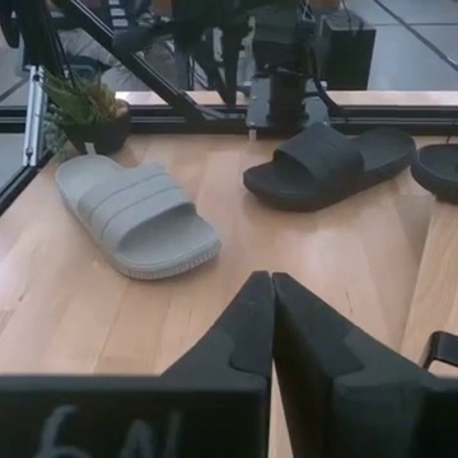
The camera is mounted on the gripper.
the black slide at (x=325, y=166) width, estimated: 96 millimetres
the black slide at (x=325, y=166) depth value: 470 millimetres
